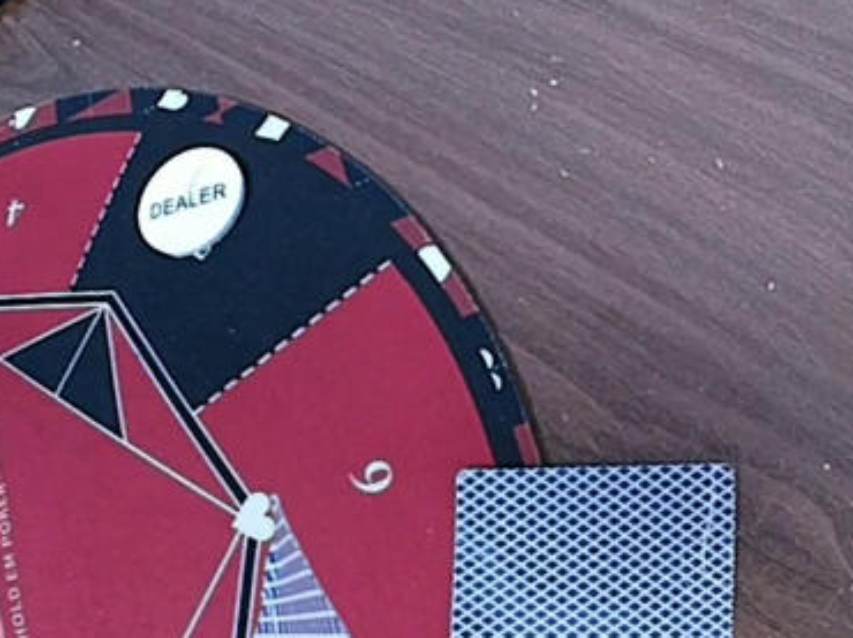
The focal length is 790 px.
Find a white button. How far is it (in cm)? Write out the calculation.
Pixel: (192, 201)
Edge pixels: (150, 244), (233, 161)
Size in the image = sqrt((233 - 150)^2 + (244 - 161)^2) = 117 px
True size: about 4.7 cm
Distance from the camera = focal length * true size / size in the image = 790 * 4.7 / 117 = 31.7 cm
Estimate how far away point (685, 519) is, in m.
0.217
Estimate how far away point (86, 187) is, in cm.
32.3
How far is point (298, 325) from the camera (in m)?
0.273
